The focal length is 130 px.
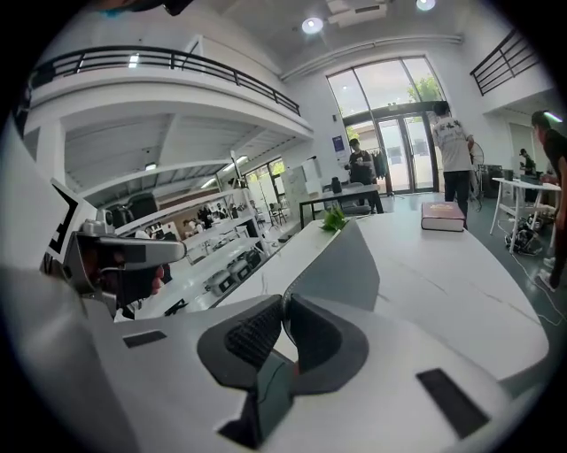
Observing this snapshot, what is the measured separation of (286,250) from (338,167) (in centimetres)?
420.7

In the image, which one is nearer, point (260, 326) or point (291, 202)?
point (260, 326)

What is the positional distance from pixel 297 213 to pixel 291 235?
179.1 centimetres

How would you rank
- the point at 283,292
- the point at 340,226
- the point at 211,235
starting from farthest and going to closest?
the point at 211,235, the point at 340,226, the point at 283,292

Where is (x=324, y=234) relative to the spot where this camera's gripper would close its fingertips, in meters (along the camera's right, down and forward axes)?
(0.172, -0.022, 0.481)

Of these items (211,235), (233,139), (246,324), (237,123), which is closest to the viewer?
(246,324)

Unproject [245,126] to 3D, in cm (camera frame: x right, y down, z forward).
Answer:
(-96.3, -234.4, 257.3)

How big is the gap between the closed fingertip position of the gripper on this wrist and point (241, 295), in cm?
30.6

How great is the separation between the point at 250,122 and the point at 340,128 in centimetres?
285.7

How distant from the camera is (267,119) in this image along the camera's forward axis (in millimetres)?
2175

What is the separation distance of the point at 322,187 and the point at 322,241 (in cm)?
413.0

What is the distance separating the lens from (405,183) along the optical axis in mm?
3230

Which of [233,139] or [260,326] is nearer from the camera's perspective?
[260,326]

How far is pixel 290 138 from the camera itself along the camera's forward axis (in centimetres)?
409.4

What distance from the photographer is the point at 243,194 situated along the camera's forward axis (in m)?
1.949

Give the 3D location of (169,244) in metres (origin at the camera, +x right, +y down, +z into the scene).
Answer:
(-0.150, 0.021, 0.138)

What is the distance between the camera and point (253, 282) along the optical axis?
0.395 meters

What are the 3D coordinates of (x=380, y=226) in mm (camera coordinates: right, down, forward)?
(384, -4, 493)

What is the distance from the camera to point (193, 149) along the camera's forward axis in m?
2.600

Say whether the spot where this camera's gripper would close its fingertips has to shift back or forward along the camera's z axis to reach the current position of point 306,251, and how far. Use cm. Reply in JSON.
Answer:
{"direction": "forward", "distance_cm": 38.6}

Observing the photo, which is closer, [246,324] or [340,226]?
[246,324]

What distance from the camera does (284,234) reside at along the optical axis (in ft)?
11.766

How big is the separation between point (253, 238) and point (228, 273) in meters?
0.690

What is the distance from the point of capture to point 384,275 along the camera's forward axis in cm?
26.6

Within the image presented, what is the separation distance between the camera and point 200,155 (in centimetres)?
303.8

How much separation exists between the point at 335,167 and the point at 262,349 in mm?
4611

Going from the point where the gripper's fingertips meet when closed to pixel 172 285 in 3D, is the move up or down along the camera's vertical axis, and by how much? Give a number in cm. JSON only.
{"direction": "down", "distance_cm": 67.9}
